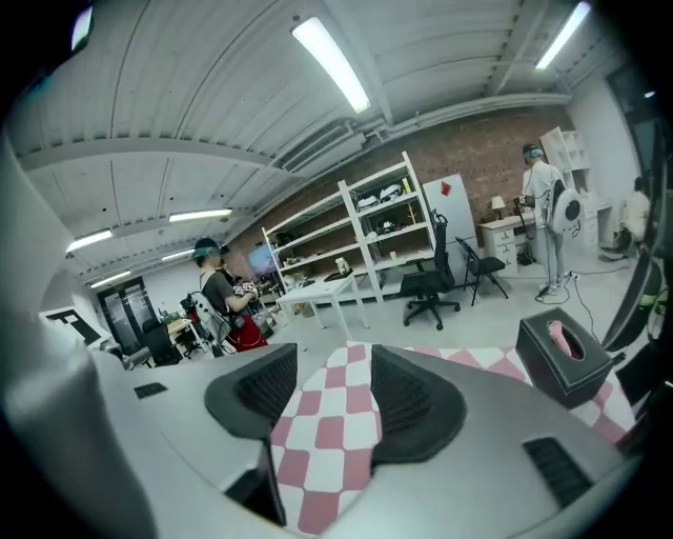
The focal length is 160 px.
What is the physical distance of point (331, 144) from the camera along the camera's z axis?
214.5cm

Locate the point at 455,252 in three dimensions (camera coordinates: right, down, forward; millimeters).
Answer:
(1701, -229, 1926)

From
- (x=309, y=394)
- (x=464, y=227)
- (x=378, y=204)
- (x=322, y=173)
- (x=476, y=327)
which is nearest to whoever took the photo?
(x=309, y=394)

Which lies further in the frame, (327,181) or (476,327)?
(327,181)

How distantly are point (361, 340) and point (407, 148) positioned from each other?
10.380 ft

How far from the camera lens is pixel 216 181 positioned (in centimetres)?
224.8

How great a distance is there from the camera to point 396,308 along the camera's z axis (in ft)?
7.28

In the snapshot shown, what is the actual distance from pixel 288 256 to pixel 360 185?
2546 mm

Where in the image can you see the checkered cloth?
(321, 432)

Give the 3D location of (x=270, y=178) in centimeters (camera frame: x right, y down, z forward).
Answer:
(-136.6, -191.4, 299.4)

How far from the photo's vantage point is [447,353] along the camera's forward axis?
37.2 centimetres

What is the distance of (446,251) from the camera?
6.511ft

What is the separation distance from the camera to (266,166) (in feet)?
7.28

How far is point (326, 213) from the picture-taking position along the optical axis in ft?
10.81

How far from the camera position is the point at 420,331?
1596 millimetres

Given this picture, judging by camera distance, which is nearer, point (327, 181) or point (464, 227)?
point (464, 227)

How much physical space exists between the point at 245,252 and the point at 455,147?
631.2cm

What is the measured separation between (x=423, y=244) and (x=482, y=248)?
1.06 meters
